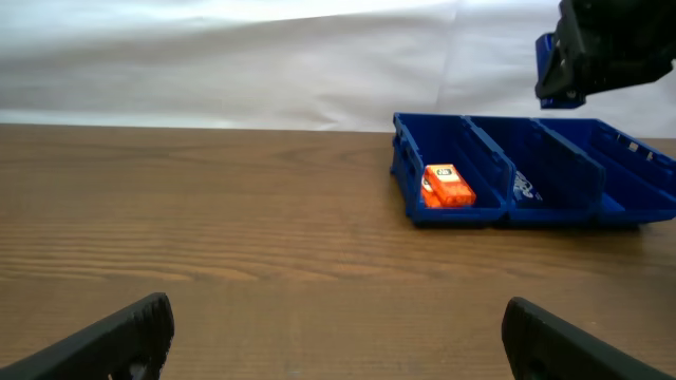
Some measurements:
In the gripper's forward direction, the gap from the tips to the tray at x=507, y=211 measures 25.7 centimeters.
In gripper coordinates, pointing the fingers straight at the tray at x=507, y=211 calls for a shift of 17.2 centimeters to the right and 10.8 centimeters down.
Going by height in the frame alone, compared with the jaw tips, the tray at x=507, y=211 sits higher.
